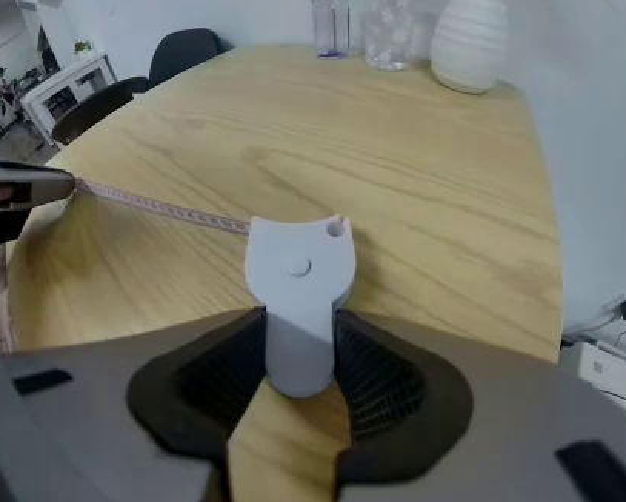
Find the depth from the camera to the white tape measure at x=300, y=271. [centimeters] 11.4 cm
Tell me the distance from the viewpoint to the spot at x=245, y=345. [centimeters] 9.3 cm
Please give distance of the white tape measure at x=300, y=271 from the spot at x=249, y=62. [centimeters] 42.3 cm
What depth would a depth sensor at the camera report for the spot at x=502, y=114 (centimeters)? 19.9 cm
